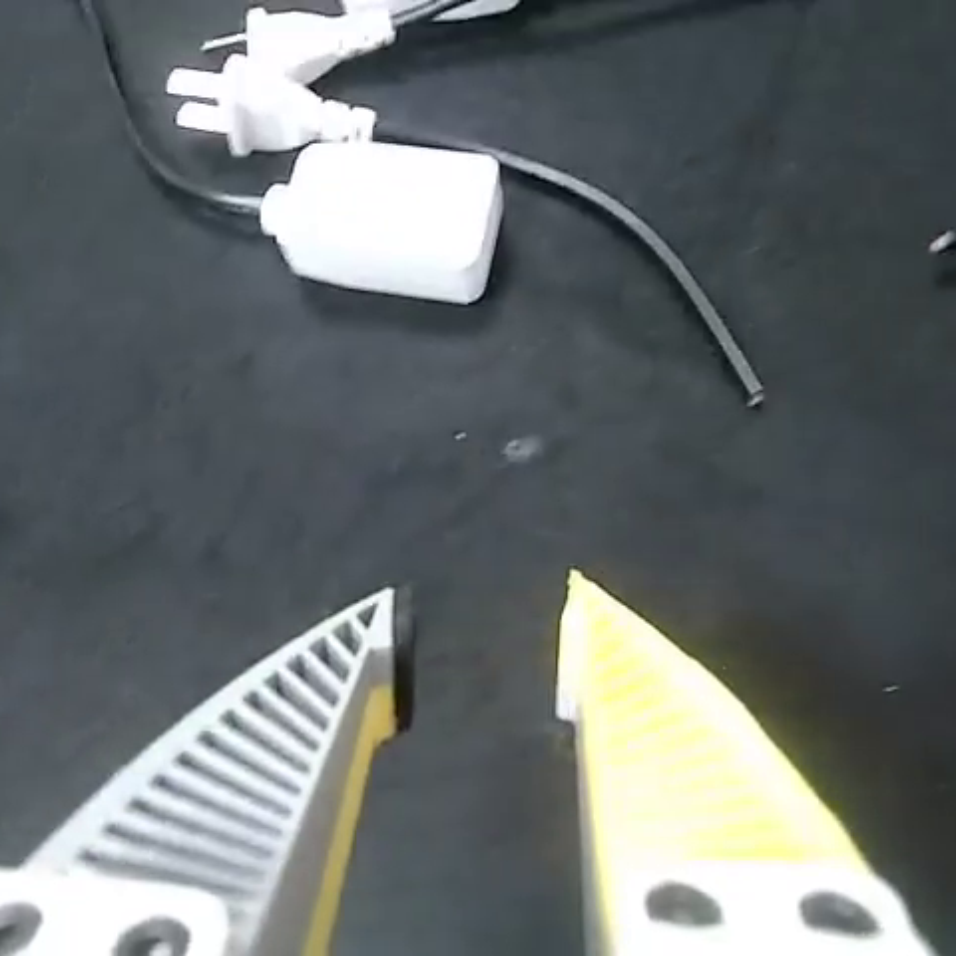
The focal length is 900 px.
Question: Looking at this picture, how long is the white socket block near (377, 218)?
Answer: 5.6 cm

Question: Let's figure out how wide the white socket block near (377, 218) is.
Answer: 3.4 cm

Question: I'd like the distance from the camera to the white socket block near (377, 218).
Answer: 20.7 cm

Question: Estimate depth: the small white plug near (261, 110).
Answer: 23.4 cm

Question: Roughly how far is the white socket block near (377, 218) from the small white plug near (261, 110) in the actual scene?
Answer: 5.5 cm

